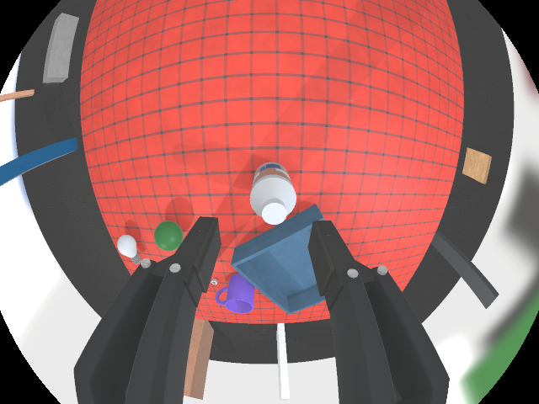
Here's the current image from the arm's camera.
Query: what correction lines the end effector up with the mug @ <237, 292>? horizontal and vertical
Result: Left 2.8 inches; down 11.9 inches
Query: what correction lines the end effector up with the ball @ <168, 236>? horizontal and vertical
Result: Left 8.0 inches; down 5.6 inches
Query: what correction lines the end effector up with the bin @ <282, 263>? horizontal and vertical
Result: Right 1.4 inches; down 10.3 inches
